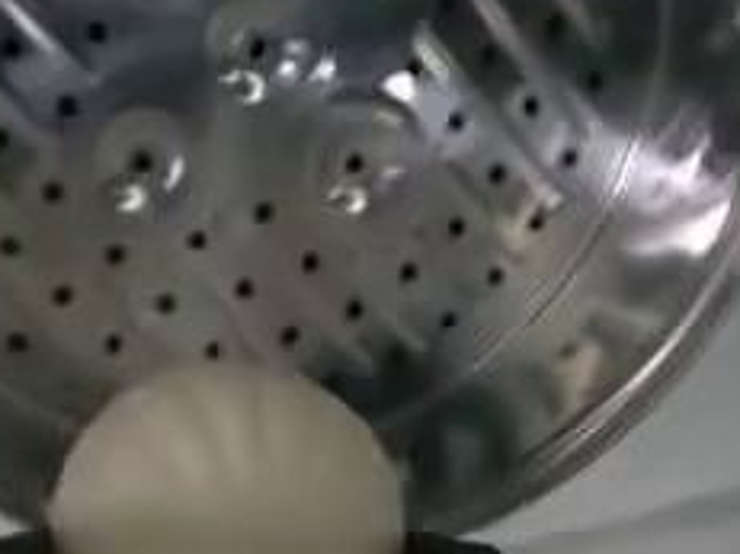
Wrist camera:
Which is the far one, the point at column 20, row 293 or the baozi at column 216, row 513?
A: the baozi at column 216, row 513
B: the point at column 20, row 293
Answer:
B
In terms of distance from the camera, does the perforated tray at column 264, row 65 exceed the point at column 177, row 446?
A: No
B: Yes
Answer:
B
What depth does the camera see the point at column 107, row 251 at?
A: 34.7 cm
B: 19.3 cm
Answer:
A
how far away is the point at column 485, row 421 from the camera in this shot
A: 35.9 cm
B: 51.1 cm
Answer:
A
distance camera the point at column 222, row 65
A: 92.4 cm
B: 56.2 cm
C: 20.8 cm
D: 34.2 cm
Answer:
D
